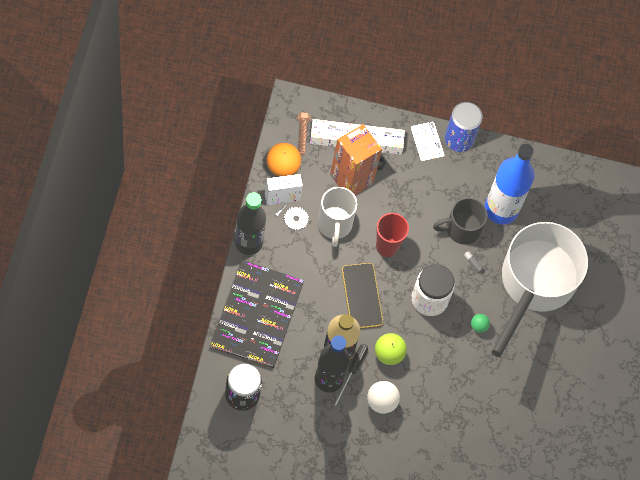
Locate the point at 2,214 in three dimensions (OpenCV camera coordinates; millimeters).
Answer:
(-802, -64, 4889)

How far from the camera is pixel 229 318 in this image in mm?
4044

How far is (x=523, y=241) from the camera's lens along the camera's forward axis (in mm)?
4162

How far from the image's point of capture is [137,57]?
5084mm

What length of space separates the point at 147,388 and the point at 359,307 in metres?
0.86

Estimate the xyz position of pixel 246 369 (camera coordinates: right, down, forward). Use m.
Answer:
(-0.148, 0.261, 3.908)

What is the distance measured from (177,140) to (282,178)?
95.7 cm

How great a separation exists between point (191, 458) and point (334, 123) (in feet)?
2.63

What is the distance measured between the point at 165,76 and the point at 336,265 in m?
1.15

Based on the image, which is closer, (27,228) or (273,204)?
(27,228)

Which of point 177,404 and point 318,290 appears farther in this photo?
point 177,404

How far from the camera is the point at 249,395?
390.0 centimetres

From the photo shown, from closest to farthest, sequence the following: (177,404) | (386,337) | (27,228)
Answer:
1. (27,228)
2. (386,337)
3. (177,404)

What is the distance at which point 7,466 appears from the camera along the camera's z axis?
4187 millimetres

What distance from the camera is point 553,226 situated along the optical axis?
4105mm

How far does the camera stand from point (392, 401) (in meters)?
3.96

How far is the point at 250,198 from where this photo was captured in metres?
3.92

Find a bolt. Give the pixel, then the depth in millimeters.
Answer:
[303,131], 4215 millimeters
